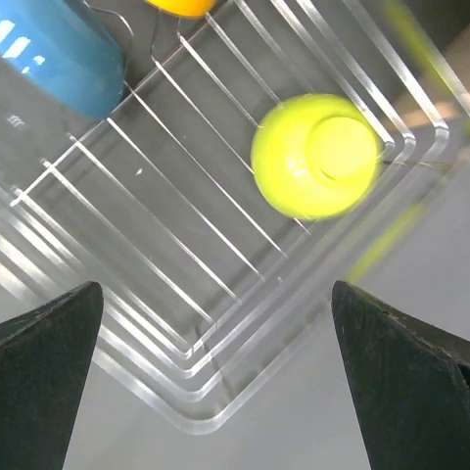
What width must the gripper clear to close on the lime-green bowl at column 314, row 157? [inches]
4.0 inches.
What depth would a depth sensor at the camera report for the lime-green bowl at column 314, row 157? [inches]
11.4 inches.
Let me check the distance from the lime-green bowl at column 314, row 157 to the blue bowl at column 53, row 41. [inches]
7.5 inches.
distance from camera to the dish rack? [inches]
13.7 inches.
